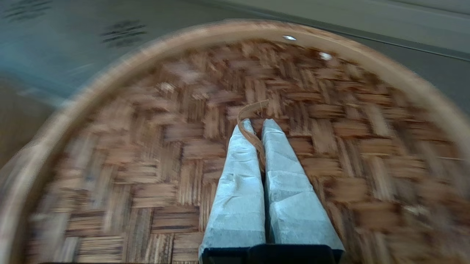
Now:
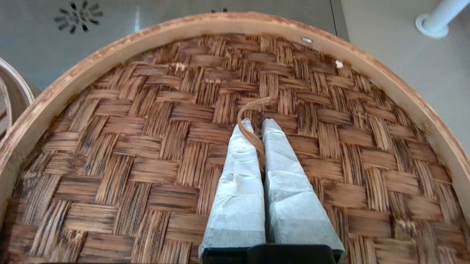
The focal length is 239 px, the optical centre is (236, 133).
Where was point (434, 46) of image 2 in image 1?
out of view
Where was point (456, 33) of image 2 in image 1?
out of view
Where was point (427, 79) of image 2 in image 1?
out of view
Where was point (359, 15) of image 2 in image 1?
out of view
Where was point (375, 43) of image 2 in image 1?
out of view
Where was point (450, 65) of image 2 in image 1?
out of view
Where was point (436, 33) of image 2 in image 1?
out of view
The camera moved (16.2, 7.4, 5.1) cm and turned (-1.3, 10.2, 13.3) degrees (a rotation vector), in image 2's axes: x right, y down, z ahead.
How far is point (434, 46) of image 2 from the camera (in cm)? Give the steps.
Same point in image 1: out of view, so can't triangulate
Depth by eye ≈ 41.0 cm
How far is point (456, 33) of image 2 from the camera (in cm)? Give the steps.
Same point in image 1: out of view, so can't triangulate
Depth by eye ≈ 42.1 cm
